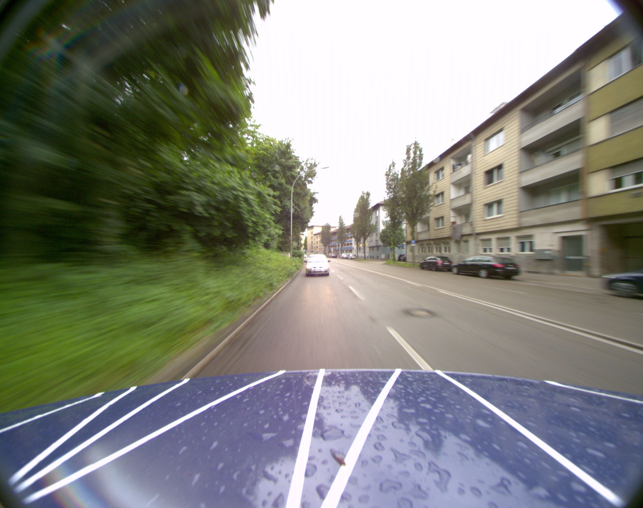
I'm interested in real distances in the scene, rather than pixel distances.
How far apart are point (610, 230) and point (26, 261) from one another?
22.3 metres

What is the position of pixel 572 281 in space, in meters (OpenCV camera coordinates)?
(15.21, 1.54, 13.73)

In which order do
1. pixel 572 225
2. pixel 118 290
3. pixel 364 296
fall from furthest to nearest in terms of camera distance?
pixel 572 225, pixel 364 296, pixel 118 290

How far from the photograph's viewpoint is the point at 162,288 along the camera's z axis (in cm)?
444

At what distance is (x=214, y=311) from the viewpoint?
467cm

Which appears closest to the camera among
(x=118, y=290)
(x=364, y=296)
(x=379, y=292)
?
(x=118, y=290)

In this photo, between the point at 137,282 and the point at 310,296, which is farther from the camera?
the point at 310,296

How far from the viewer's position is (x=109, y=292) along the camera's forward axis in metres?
3.76

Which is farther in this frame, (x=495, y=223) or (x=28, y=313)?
(x=495, y=223)

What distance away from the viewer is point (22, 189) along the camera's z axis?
137 inches

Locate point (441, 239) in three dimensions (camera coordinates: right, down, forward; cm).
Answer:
(1425, -203, 2705)

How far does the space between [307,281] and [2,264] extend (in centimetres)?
1093

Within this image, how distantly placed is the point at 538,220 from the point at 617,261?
14.1 ft

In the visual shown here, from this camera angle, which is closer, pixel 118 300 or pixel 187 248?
pixel 118 300

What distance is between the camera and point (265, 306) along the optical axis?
705 centimetres

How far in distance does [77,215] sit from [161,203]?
3.51m

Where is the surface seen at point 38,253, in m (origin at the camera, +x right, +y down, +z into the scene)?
(-5.30, -0.06, 4.21)

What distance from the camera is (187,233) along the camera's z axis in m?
6.81

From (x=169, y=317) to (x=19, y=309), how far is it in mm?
1660

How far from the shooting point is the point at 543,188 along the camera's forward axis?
16.2 m

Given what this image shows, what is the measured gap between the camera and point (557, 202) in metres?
15.7

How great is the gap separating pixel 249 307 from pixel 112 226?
3.52m

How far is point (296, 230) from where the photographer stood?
36805mm
